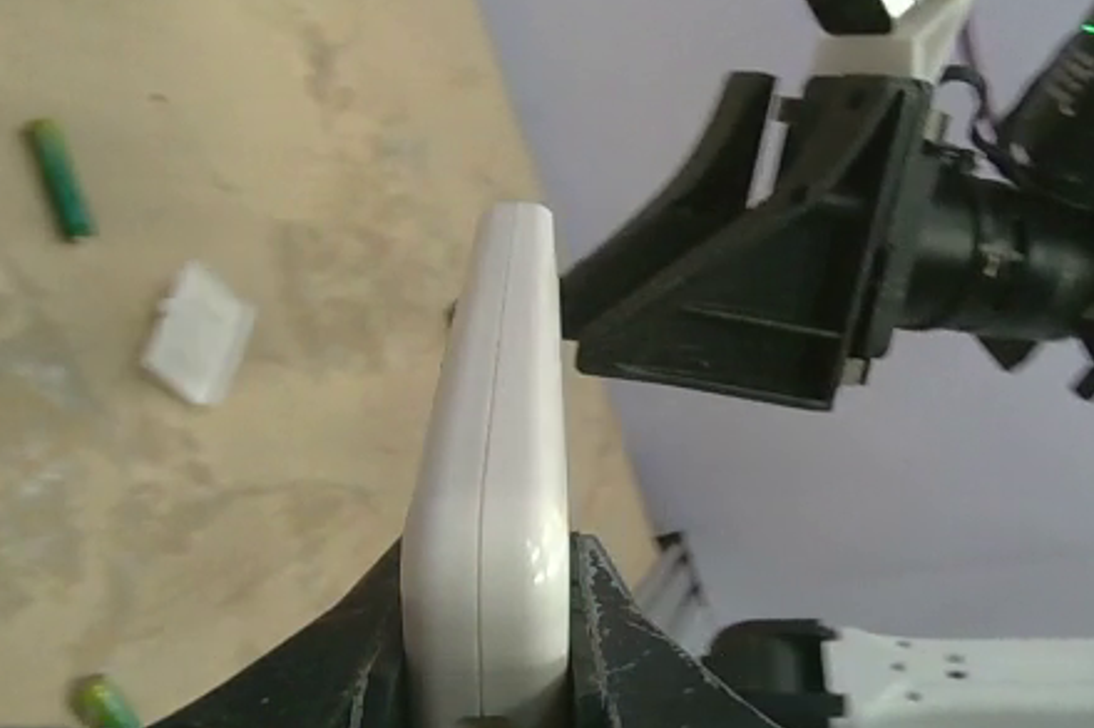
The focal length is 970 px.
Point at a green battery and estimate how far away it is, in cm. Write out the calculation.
Position in the image: (41, 135)
Endpoints: (37, 119), (81, 236)
Size in pixels = sqrt((81 - 37)**2 + (236 - 119)**2) = 125 px
Physical size ~ 4.3 cm
Distance from the camera = focal length * physical size / size in pixels = 970 * 4.3 / 125 = 33.4 cm
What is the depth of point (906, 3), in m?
0.299
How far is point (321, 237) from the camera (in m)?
0.490
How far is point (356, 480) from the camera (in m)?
0.457
